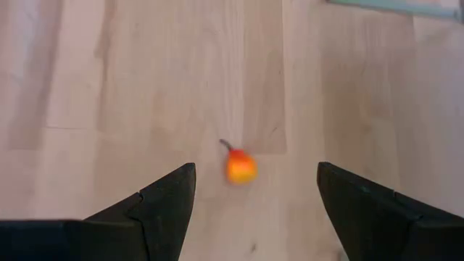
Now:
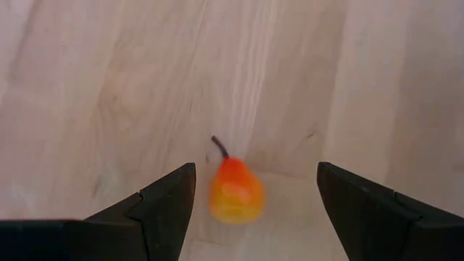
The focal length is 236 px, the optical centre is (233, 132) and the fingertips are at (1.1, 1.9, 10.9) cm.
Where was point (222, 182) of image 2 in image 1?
[231, 163]
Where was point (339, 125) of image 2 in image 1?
[292, 120]
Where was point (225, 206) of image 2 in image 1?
[236, 176]
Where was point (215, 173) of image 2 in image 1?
[227, 159]
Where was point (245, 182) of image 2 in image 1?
[245, 161]
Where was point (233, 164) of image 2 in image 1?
[235, 152]
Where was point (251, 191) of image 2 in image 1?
[249, 164]
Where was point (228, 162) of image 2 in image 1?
[232, 152]
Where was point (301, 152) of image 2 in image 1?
[273, 139]
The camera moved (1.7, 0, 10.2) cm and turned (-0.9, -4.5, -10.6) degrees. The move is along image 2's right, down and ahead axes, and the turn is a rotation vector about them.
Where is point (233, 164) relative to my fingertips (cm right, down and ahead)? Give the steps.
Same point in image 1: (235, 152)
Lens distortion: small, but the shift is too small to rely on once the turn is undone
Depth by eye: about 13.2 cm
Right of the camera = (x - centre x) * depth / focal length = (233 - 233) * 13.2 / 236 = 0.0 cm
Down from the camera = (y - centre y) * depth / focal length = (164 - 132) * 13.2 / 236 = 1.8 cm
Offset = (right, down, depth) - fingertips = (0.0, 1.8, 13.2) - (1.1, 1.9, 10.9) = (-1.1, -0.1, 2.3) cm
If I closed now, would that point be between the fingertips? no
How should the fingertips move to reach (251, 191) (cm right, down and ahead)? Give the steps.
Same point in image 1: (249, 164)
Lens distortion: small, but the shift is too small to rely on once the turn is undone
Depth by eye: about 12.0 cm
Right of the camera = (x - centre x) * depth / focal length = (251 - 233) * 12.0 / 236 = 0.9 cm
Down from the camera = (y - centre y) * depth / focal length = (191 - 132) * 12.0 / 236 = 3.0 cm
Offset = (right, down, depth) - fingertips = (0.9, 3.0, 12.0) - (1.1, 1.9, 10.9) = (-0.2, 1.1, 1.1) cm
If I closed now, would that point be between the fingertips? maybe
